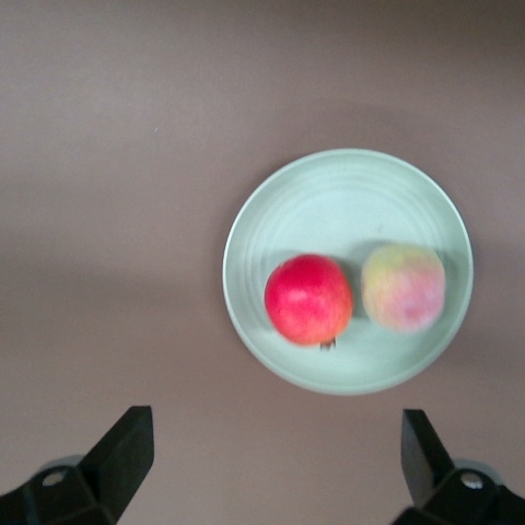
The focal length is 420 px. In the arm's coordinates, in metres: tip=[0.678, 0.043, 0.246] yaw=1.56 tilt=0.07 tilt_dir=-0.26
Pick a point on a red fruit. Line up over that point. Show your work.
Red fruit: at (307, 289)
Where the gripper would land: (296, 300)
Error right in the image ≈ 0.009 m
Error up in the image ≈ 0.009 m
Image right, in the arm's axes = (cos(yaw), sin(yaw)) = (cos(1.56), sin(1.56)) = (0.011, 1.000)
Image up, in the arm's axes = (-sin(yaw), cos(yaw)) = (-1.000, 0.011)
Move = error right × image right + error up × image up = 0.009 × (0.011, 1.000) + 0.009 × (-1.000, 0.011) = (-0.009, 0.009) m
Target = tip + move = (0.678, 0.043) + (-0.009, 0.009) = (0.669, 0.052) m
Length of the move = √((-0.009)² + 0.009²) = 0.013 m
Lined up before moving (within 0.02 m)? 0.013 < 0.02, so yes
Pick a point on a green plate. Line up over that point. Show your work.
Green plate: at (336, 202)
Where the gripper would land: (296, 300)
Error right in the image ≈ 0.035 m
Error up in the image ≈ 0.072 m
Image right, in the arm's axes = (cos(yaw), sin(yaw)) = (cos(1.56), sin(1.56)) = (0.011, 1.000)
Image up, in the arm's axes = (-sin(yaw), cos(yaw)) = (-1.000, 0.011)
Move = error right × image right + error up × image up = 0.035 × (0.011, 1.000) + 0.072 × (-1.000, 0.011) = (-0.072, 0.036) m
Target = tip + move = (0.678, 0.043) + (-0.072, 0.036) = (0.606, 0.079) m
Length of the move = √((-0.072)² + 0.036²) = 0.080 m
Lined up before moving (within 0.02 m)? 0.080 ≥ 0.02, so no
